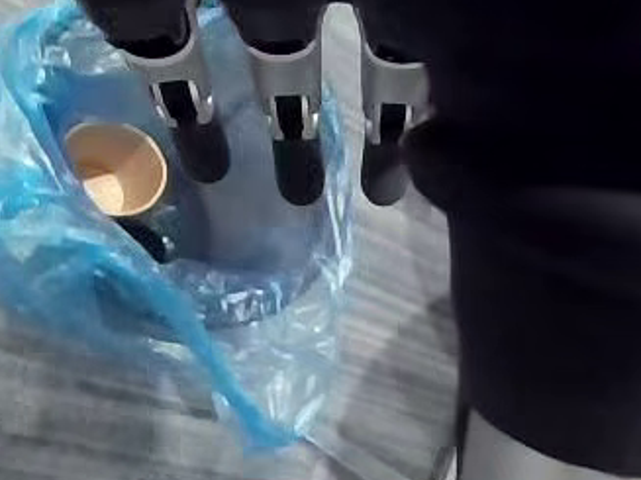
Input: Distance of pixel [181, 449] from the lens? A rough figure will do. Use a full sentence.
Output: Pixel [181, 449] sits 614 mm from the camera.
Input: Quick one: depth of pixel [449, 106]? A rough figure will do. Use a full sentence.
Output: The distance from the camera to pixel [449, 106] comes out to 68 mm.
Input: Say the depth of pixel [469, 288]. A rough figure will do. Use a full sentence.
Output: The depth of pixel [469, 288] is 76 mm.
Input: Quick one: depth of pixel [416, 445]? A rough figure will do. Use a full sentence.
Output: The distance from the camera to pixel [416, 445] is 728 mm.
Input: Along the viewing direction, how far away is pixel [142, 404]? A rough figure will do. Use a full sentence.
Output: From where the picture was taken, pixel [142, 404] is about 603 mm away.
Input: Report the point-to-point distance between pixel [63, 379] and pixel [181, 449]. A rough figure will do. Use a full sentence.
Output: The distance from pixel [63, 379] to pixel [181, 449] is 130 mm.
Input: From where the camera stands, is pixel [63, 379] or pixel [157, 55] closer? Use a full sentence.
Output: Looking at pixel [63, 379] and pixel [157, 55], what sits nearer the lens is pixel [157, 55].
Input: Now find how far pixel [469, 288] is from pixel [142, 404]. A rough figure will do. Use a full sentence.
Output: Pixel [469, 288] lies at a distance from pixel [142, 404] of about 582 mm.
